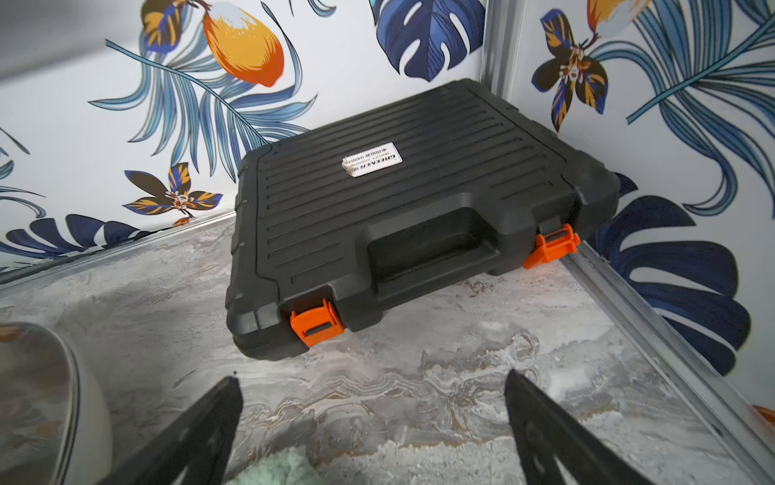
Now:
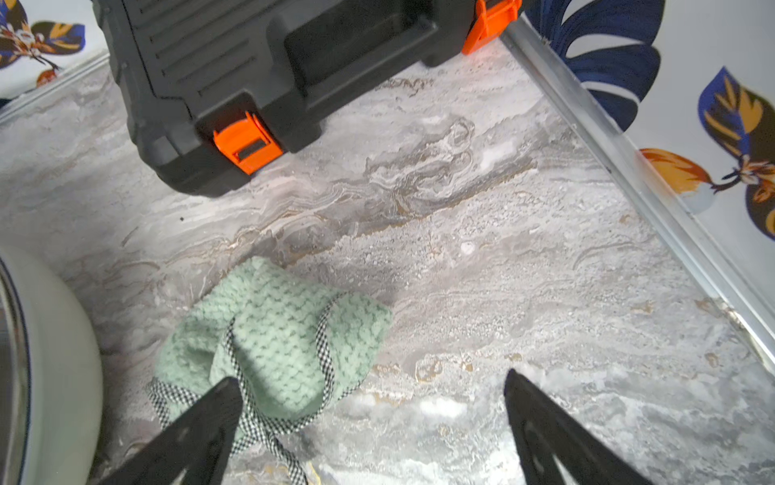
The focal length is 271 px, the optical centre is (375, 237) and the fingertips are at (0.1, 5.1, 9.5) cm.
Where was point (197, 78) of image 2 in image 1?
[293, 266]
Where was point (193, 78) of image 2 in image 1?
[290, 265]
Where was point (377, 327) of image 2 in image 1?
out of view
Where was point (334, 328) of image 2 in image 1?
out of view
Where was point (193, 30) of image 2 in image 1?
[300, 227]
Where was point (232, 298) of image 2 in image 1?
out of view
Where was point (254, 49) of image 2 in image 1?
[343, 252]
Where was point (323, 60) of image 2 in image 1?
[396, 258]
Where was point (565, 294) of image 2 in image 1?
out of view
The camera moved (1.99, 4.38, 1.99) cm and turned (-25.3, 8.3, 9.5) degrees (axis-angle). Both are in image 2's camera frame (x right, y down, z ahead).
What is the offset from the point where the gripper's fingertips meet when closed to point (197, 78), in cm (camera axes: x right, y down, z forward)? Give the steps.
In image 1: (293, 266)
Lens distortion: small, but non-square pixels can throw off triangulation
Depth by eye ~ 19.7 cm
Right of the camera ~ -13.0 cm
Down from the camera ~ -10.8 cm
Offset = (right, down, depth) - fingertips = (-13.0, -10.8, 19.7) - (0.1, 5.1, 9.5) = (-13.1, -15.9, 10.2) cm
Between the fingers? no
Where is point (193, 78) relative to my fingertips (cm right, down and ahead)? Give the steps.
In image 1: (290, 265)
Lens distortion: small, but non-square pixels can throw off triangulation
Depth by eye ~ 19.7 cm
Right of the camera ~ -13.2 cm
Down from the camera ~ -10.8 cm
Offset = (right, down, depth) - fingertips = (-13.2, -10.8, 19.7) - (0.1, 5.1, 9.5) = (-13.3, -15.9, 10.2) cm
Between the fingers? no
